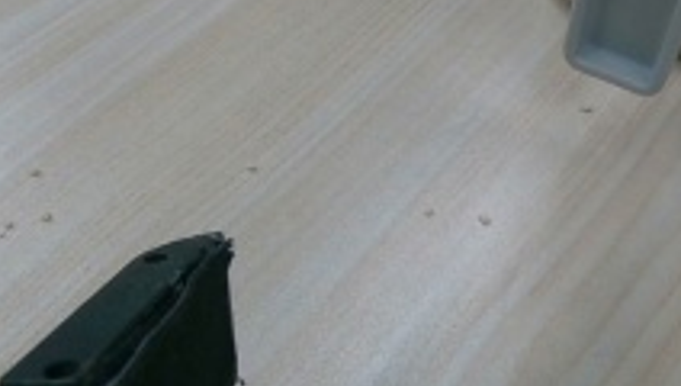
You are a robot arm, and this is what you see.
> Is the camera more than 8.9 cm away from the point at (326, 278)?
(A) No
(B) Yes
B
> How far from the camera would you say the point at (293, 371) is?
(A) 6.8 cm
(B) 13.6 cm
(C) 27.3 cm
B
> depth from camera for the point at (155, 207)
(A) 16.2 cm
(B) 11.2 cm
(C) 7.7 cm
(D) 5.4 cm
A
